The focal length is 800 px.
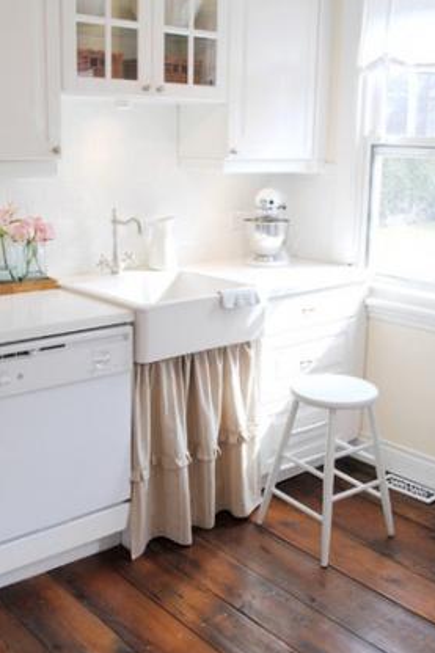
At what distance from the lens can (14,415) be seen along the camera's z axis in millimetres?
2490

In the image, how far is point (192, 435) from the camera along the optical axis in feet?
9.87

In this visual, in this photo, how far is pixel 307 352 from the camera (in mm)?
3400

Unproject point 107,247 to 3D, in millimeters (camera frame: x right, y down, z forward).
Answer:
(-461, -332, 3351)

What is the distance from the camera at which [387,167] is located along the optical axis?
354 centimetres

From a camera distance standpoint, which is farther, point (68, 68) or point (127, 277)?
point (127, 277)

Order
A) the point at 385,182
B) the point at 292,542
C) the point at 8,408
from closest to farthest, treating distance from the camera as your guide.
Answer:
the point at 8,408, the point at 292,542, the point at 385,182

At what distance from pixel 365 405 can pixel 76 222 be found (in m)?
1.36

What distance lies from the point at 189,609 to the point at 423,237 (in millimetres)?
1848

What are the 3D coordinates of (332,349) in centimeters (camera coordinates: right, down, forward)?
(50, 10, 352)

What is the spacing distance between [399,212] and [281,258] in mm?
567

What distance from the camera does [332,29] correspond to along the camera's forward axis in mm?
3563

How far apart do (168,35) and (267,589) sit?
2034mm

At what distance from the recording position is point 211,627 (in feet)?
8.20

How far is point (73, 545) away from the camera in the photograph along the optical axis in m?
2.75

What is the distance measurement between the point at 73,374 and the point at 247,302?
738mm

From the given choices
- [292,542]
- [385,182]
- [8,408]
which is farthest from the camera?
[385,182]

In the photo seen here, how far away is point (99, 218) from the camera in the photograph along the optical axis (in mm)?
3299

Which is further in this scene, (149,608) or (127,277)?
(127,277)

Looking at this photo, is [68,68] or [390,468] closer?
[68,68]

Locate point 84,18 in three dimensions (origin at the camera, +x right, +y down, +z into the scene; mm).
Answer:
(-458, -1057, 2746)

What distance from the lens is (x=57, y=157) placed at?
2.78 metres

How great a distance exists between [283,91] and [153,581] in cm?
207
